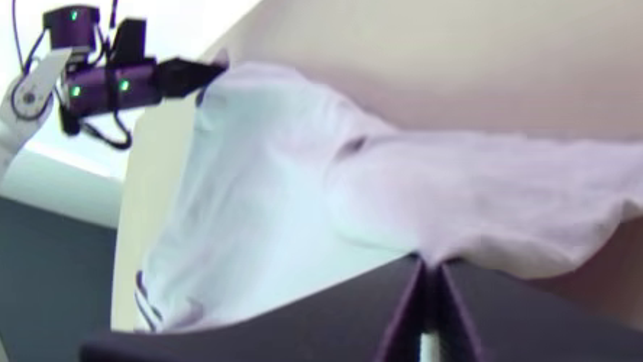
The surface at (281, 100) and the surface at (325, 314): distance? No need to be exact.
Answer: approx 388 millimetres
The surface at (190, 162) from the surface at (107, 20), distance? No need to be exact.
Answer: ~308 millimetres
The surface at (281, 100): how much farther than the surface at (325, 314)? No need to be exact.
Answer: Looks like 376 millimetres.
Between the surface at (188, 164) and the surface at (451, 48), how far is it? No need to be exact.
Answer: Roughly 354 millimetres in a straight line.
